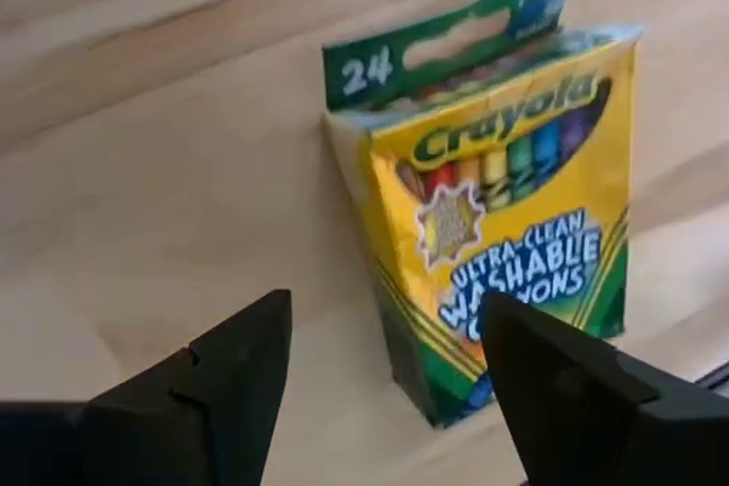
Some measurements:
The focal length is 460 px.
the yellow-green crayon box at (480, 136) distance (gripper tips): 0.05 meters.
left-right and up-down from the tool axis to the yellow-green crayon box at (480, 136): Right by 0.02 meters and up by 0.04 meters.
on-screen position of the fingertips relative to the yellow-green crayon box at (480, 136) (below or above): Below.
